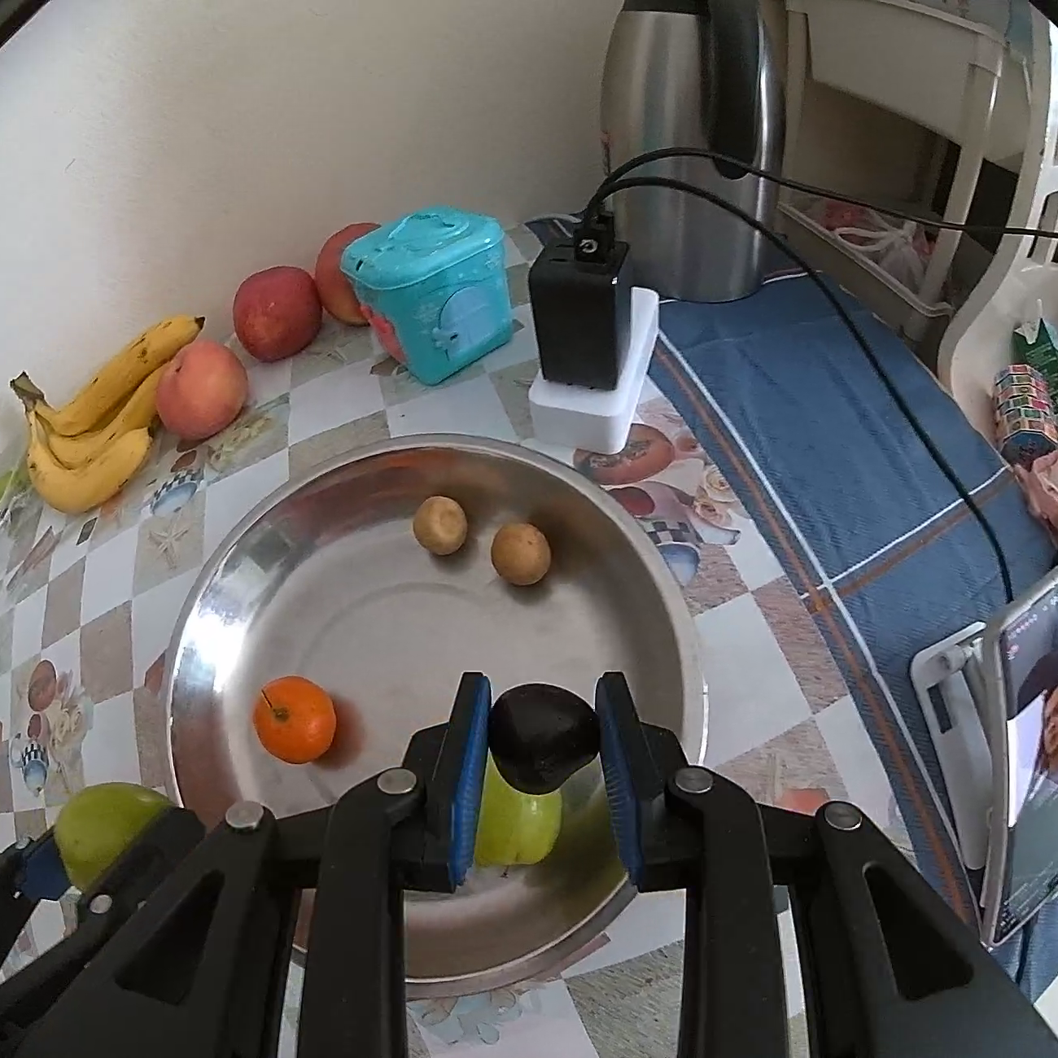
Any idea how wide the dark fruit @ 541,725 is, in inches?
around 1.0 in
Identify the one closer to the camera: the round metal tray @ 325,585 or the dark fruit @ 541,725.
the dark fruit
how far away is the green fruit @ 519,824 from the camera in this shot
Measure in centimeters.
around 14.5 cm
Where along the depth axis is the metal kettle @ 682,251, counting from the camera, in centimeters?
around 28.2 cm
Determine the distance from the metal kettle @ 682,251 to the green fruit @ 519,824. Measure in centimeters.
around 34.0 cm
